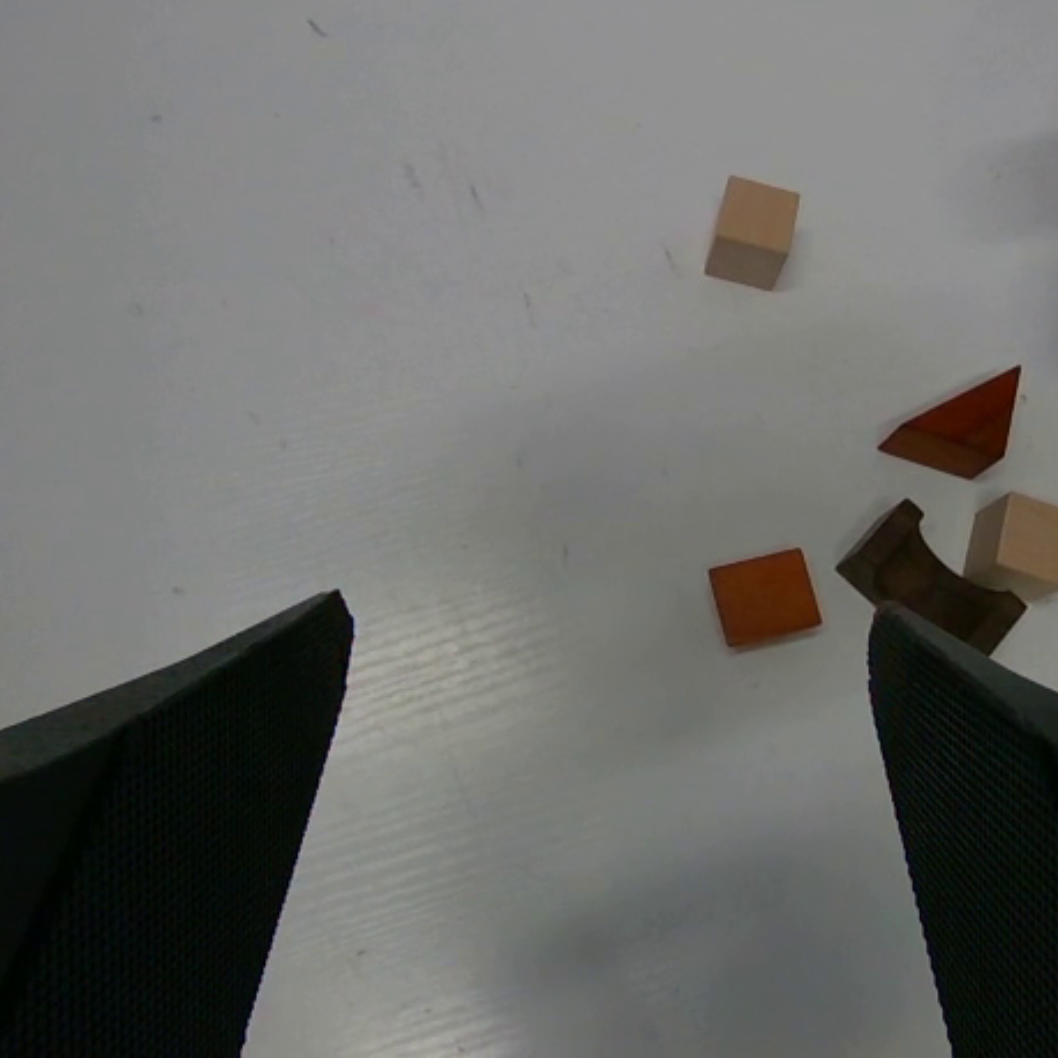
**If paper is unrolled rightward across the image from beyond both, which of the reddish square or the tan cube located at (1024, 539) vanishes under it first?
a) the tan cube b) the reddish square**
b

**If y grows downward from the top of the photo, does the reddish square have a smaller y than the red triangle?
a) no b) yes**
a

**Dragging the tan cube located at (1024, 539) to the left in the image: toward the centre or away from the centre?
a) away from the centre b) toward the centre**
b

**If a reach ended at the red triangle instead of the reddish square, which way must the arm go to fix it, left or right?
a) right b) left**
b

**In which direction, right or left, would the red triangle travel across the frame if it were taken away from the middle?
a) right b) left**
a

